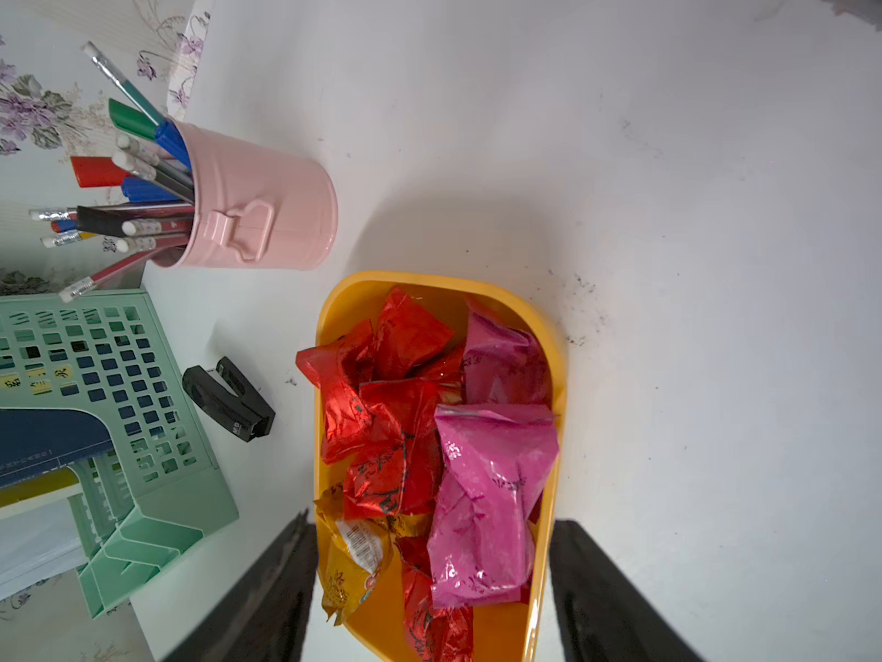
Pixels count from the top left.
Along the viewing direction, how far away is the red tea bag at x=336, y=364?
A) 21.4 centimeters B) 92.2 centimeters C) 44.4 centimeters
A)
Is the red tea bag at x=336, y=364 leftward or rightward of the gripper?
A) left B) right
A)
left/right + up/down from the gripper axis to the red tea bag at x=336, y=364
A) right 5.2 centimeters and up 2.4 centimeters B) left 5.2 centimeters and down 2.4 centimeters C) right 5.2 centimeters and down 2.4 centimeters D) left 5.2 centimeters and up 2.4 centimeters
B)
